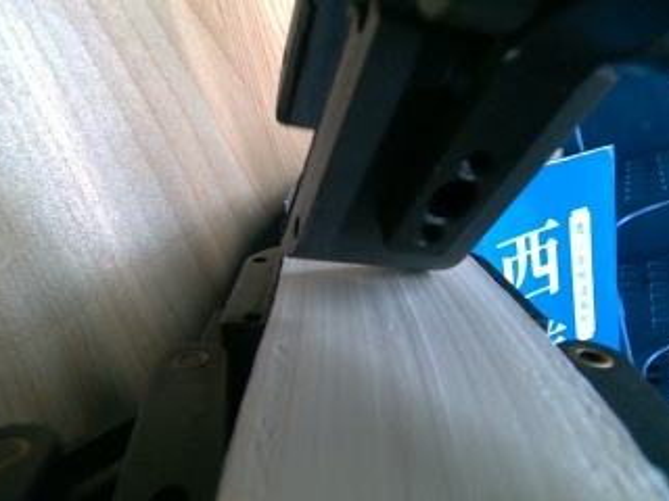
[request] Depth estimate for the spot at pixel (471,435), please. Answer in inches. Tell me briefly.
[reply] In camera coordinates, the spot at pixel (471,435) has a depth of 2.2 inches.
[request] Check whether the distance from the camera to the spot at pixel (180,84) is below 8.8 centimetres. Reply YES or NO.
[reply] NO
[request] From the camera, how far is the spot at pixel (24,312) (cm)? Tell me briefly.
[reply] The distance between the lens and the spot at pixel (24,312) is 10.1 centimetres.
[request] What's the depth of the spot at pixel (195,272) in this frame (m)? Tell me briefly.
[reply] Relative to the camera, the spot at pixel (195,272) sits at a depth of 0.140 metres.
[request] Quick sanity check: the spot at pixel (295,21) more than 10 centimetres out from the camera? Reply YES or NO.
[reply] NO
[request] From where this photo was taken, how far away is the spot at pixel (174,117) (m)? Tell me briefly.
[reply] In this image, the depth of the spot at pixel (174,117) is roughly 0.141 metres.
